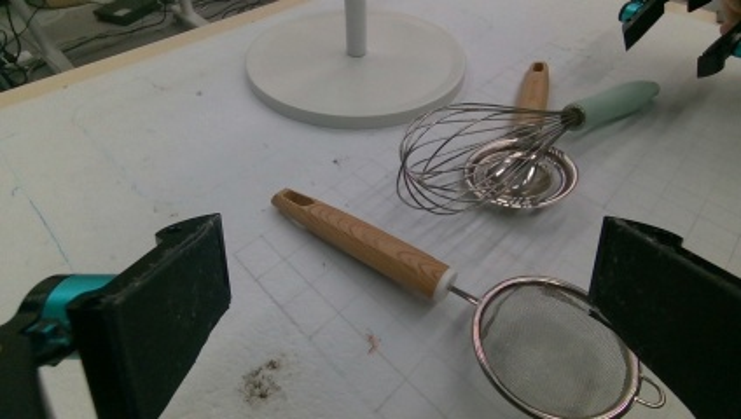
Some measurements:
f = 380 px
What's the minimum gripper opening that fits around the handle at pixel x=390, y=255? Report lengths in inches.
0.8in
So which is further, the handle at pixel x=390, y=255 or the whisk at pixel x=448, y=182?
the whisk
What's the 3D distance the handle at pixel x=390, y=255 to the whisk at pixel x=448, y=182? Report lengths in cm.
9.2cm
